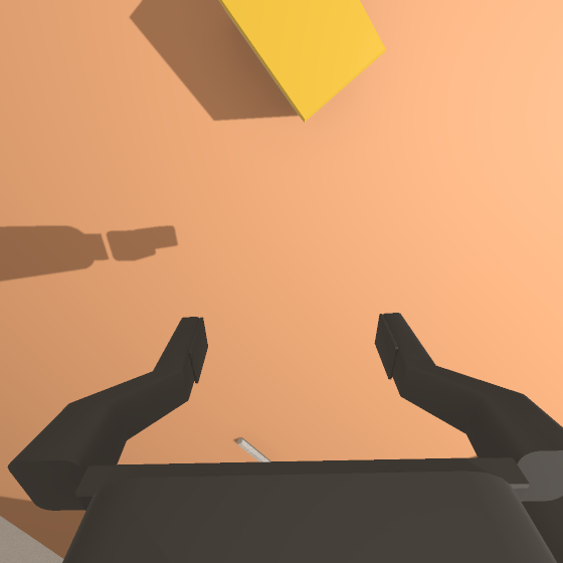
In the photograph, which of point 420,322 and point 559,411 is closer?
point 420,322

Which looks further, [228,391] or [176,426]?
[176,426]

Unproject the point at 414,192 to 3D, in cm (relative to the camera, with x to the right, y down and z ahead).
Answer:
(8.9, -5.9, 21.7)

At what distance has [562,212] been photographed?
22.3cm

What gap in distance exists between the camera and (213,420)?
13.08 inches

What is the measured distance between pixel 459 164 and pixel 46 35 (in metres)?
0.250

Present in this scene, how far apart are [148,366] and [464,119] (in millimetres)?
307

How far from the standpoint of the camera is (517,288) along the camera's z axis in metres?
0.253

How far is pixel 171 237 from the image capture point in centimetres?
23.3

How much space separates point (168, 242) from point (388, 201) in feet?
0.516

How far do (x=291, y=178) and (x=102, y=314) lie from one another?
18.8 centimetres

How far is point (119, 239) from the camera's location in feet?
0.767

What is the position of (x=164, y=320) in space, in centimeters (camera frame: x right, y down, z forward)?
(-9.7, 3.2, 26.9)

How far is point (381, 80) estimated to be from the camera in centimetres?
18.5

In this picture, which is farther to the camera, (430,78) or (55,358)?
(55,358)

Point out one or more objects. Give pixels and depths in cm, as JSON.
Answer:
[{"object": "block", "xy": [308, 45], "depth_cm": 13.0}]

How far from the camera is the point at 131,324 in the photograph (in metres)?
0.271

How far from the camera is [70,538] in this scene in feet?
1.504
